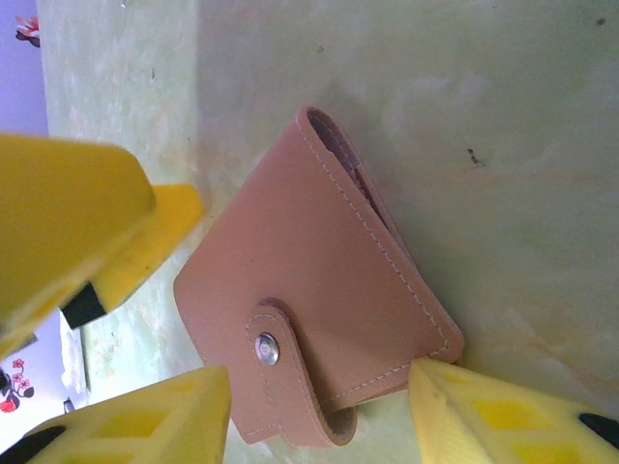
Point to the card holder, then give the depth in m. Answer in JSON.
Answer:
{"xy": [309, 300], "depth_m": 0.105}

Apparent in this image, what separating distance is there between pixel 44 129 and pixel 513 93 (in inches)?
22.54

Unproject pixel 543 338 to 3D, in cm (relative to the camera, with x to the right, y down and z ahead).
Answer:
(4.7, 2.2, 7.6)

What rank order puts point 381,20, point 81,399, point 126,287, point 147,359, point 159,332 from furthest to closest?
point 81,399, point 147,359, point 159,332, point 126,287, point 381,20

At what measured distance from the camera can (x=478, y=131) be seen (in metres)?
0.081

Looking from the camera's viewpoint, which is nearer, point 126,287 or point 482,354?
point 482,354

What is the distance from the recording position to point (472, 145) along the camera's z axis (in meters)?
0.082

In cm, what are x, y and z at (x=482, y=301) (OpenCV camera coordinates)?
(3.8, 1.5, 8.4)

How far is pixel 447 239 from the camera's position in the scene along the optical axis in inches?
3.50

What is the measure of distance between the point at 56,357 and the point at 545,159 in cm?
62.1

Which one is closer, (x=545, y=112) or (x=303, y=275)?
(x=545, y=112)

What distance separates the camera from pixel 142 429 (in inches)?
2.88

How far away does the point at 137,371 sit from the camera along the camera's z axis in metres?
0.273

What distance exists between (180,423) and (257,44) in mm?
121

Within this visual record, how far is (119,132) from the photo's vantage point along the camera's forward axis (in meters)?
0.249

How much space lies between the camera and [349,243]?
0.308 feet

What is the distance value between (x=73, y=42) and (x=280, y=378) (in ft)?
1.119

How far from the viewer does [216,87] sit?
0.512 feet
